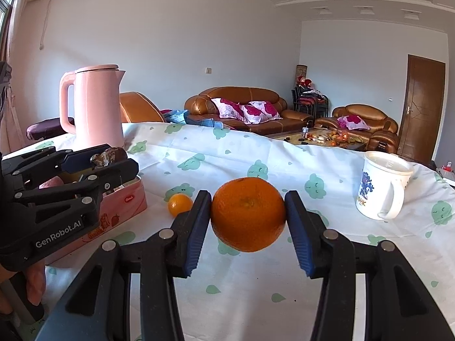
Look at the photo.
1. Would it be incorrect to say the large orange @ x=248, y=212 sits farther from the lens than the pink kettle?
yes
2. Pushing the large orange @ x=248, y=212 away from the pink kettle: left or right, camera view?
right
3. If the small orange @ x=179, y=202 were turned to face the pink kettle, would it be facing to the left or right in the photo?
left
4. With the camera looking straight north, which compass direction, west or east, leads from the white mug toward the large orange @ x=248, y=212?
west
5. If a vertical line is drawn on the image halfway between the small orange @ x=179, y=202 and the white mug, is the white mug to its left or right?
right
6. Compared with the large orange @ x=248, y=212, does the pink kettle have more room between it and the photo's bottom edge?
yes
